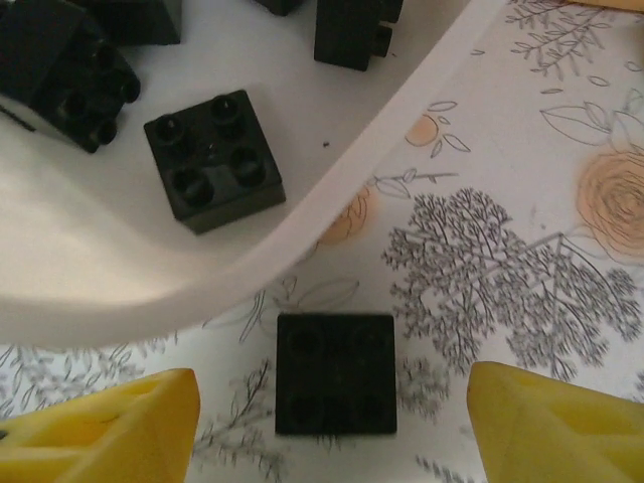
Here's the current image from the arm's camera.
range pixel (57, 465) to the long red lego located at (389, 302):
Not visible.
